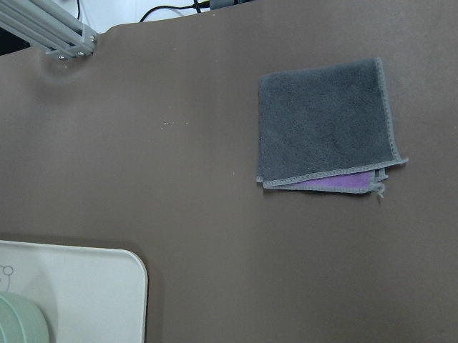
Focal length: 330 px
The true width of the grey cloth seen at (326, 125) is 12.5cm.
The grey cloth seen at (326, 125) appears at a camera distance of 32.7cm.
